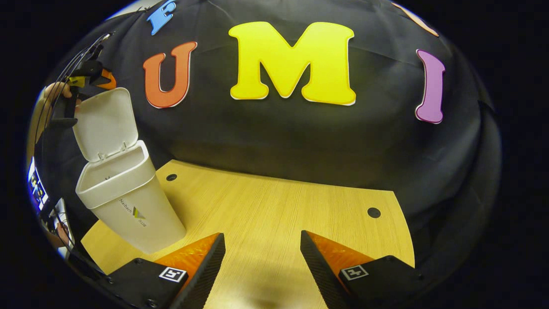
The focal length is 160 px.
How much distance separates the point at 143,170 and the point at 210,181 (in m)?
0.39

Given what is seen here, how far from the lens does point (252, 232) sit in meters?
0.40

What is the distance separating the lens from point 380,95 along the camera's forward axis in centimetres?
35.6

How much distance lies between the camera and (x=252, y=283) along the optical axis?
246mm

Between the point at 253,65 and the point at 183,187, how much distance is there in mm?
560

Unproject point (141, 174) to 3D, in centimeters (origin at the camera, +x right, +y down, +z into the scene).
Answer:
(-25.1, 3.8, 22.4)

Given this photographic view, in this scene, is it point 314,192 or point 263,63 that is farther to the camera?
point 314,192

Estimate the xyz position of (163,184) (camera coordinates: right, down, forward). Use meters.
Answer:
(-0.474, 0.141, 0.560)

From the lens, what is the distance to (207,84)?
456mm

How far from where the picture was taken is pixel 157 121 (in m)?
0.57

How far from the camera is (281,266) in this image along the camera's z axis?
0.977 feet

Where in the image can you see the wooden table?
(267, 214)

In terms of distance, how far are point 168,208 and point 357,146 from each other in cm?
57.2

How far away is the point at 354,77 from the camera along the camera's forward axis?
0.35 metres

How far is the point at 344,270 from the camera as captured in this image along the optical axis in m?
0.06

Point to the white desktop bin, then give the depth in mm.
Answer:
[135, 207], 223 mm

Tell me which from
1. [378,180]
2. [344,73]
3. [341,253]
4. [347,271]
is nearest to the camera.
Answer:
[347,271]

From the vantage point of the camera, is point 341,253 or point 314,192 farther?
point 314,192

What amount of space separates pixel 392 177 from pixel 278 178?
1.544 feet
